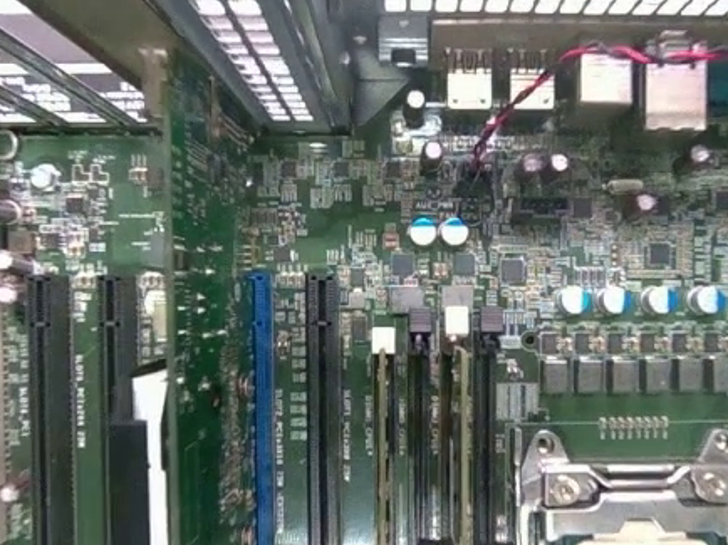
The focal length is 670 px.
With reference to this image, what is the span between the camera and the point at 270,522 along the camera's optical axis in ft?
0.654

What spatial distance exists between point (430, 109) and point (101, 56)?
9.5 cm

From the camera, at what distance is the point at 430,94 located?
199mm

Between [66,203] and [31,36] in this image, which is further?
[66,203]

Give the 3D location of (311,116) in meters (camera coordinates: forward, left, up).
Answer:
(0.189, 0.014, 0.043)

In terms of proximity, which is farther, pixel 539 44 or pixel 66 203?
pixel 66 203

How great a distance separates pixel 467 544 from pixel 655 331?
0.287ft

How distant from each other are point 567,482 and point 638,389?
36mm

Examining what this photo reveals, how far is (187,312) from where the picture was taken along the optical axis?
0.141 metres

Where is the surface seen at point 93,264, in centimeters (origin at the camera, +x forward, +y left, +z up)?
(21.0, 8.2, 0.2)

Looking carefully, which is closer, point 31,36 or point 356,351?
point 31,36

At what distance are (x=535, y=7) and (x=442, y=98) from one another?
4.2cm

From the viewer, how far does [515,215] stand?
0.194 metres

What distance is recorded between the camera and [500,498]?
0.198 metres

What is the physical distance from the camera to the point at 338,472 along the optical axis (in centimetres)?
20.1

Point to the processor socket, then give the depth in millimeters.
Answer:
(636, 532), 191 millimeters

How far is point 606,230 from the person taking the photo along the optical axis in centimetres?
20.1

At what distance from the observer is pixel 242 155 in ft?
0.611
